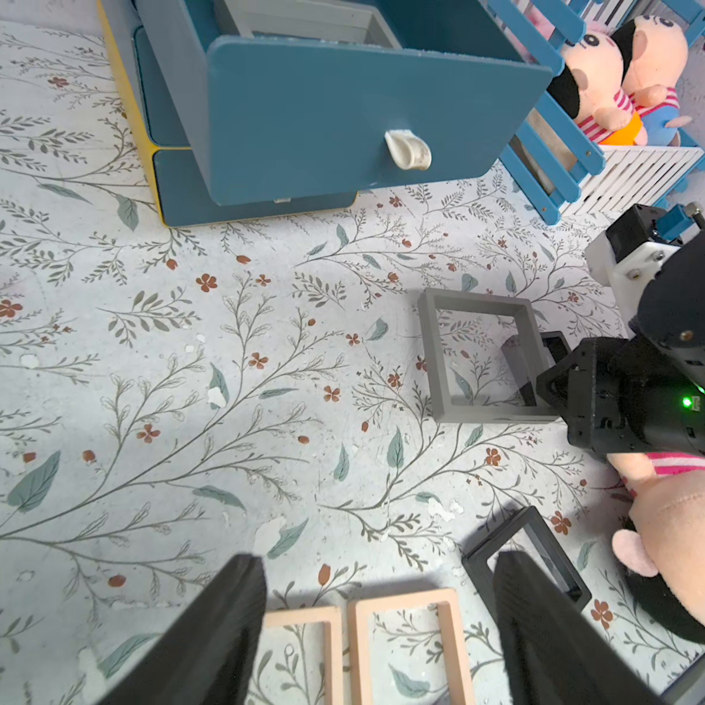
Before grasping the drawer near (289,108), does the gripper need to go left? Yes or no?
yes
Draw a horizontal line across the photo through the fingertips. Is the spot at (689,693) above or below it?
below
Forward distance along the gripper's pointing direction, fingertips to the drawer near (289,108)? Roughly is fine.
roughly 12 cm
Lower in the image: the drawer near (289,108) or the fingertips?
the fingertips
